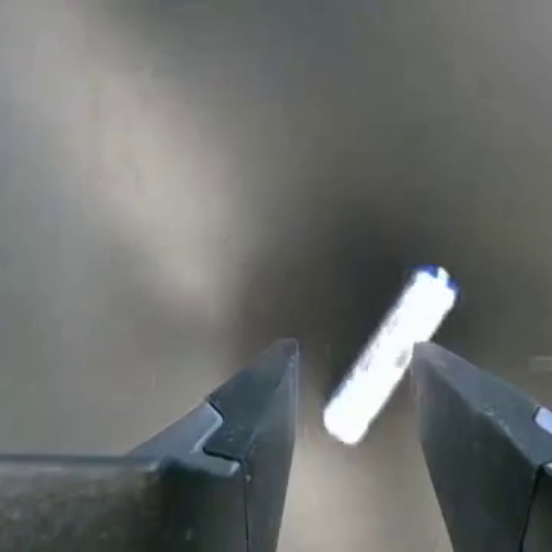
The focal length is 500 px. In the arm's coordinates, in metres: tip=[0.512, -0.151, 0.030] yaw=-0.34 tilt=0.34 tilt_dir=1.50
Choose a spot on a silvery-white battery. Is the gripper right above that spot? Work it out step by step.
Silvery-white battery: pixel (423, 304)
Going straight down, the gripper lands at: (357, 363)
Offset right in the picture ≈ 0.015 m
Offset up in the picture ≈ 0.014 m
Picture right, in the arm's axes = (cos(yaw), sin(yaw)) = (cos(-0.34), sin(-0.34)) = (0.943, -0.333)
Picture up, in the arm's axes = (-sin(yaw), cos(yaw)) = (0.333, 0.943)
Move = offset right × picture right + offset up × picture up = 0.015 × (0.943, -0.333) + 0.014 × (0.333, 0.943) = (0.019, 0.008) m
Goal = tip + move = (0.512, -0.151) + (0.019, 0.008) = (0.531, -0.143) m
Length of the move = √(0.019² + 0.008²) = 0.021 m
Lined up (within 0.02 m)? 0.021 ≥ 0.02, so no
